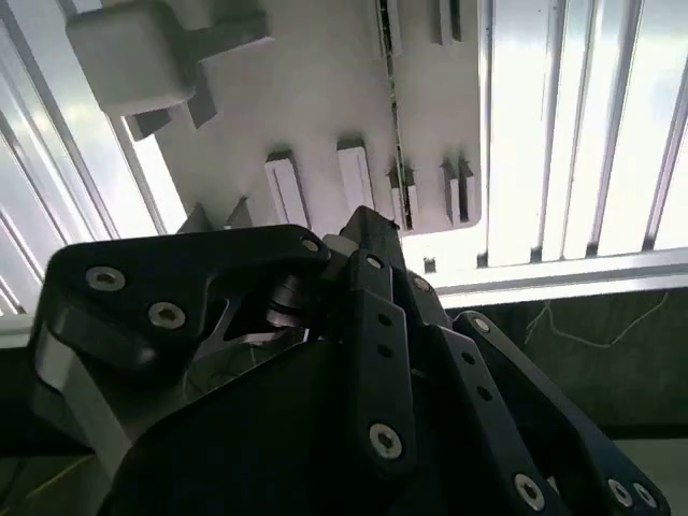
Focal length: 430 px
Depth check: is the surface at (x=162, y=38) in front of the surface at (x=421, y=42) from the camera's point of view?
1) No 2) Yes
-> 2)
For this image, is the surface at (x=284, y=469) less than 10 centimetres away from the camera?
1) Yes 2) No
-> 1)
How far into the scene is the grey fixture plate seen at (x=323, y=97), counting from the camera?
1) 55 centimetres 2) 26 centimetres
-> 2)
Need to know if the surface at (x=503, y=353) is further from the camera than the surface at (x=611, y=34).
1) No 2) Yes
-> 1)
